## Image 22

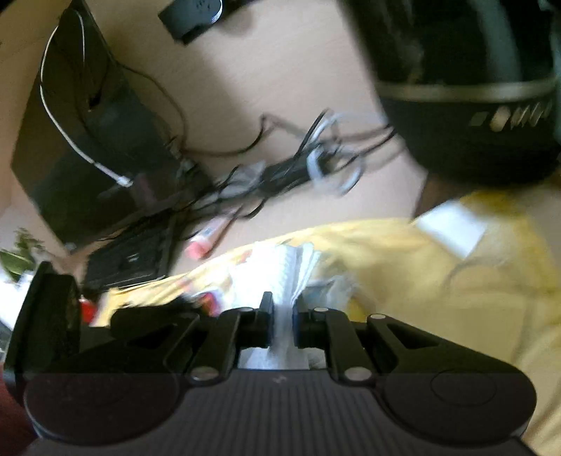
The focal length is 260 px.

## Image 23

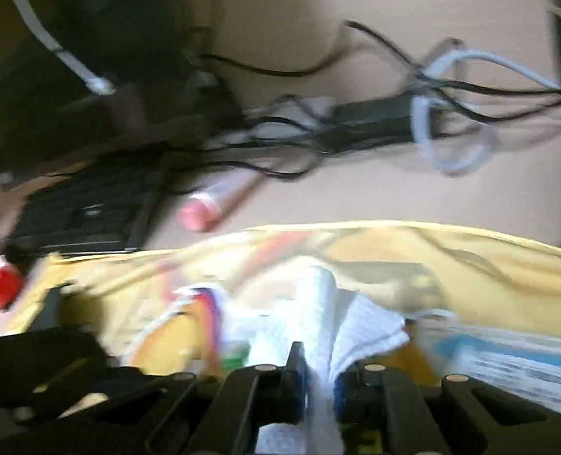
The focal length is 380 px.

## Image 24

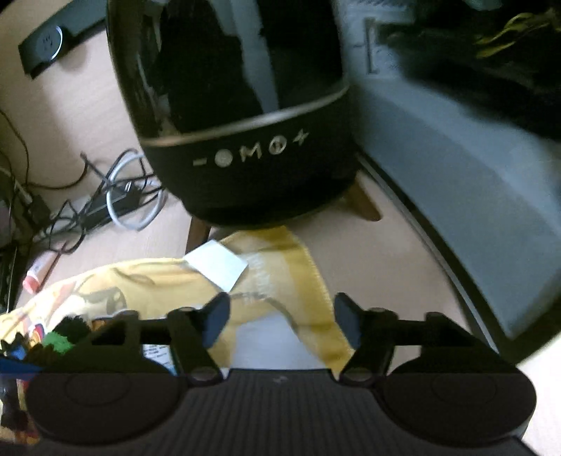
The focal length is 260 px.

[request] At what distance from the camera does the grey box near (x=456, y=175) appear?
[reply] 18 centimeters
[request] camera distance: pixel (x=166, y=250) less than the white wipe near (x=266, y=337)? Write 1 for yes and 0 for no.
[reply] 0
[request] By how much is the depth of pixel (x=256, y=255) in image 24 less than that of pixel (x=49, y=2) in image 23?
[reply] 6 centimeters
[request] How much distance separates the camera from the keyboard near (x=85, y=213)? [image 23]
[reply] 46 centimeters
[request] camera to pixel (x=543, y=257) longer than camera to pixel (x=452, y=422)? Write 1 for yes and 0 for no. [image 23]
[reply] 1
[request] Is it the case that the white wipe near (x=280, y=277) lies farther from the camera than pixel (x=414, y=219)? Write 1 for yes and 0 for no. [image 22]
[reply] 0
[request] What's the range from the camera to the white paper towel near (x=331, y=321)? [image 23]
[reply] 13 centimeters
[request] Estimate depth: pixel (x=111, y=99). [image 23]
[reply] 37 centimeters
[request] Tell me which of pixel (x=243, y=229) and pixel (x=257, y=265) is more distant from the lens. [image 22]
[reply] pixel (x=243, y=229)
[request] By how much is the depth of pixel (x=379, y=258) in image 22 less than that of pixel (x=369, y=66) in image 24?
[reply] 6 centimeters
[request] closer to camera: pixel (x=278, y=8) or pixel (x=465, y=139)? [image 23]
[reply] pixel (x=465, y=139)
